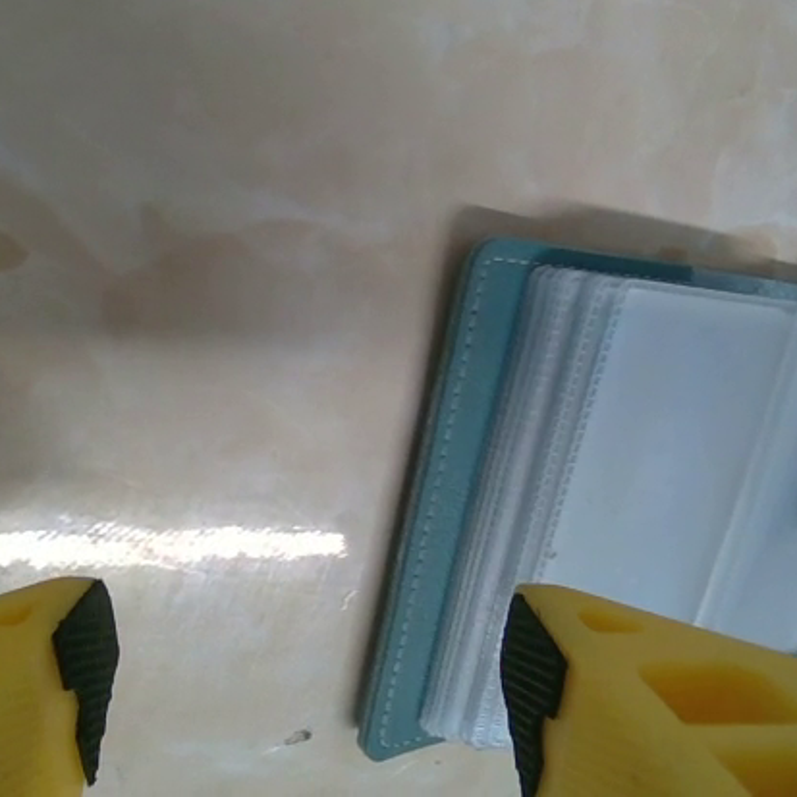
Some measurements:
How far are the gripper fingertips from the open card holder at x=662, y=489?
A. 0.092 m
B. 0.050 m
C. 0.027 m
A

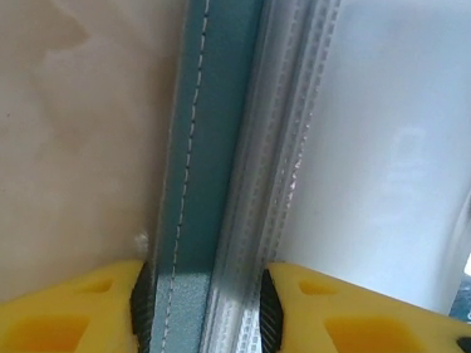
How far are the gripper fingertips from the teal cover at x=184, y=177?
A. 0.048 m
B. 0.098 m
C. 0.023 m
C

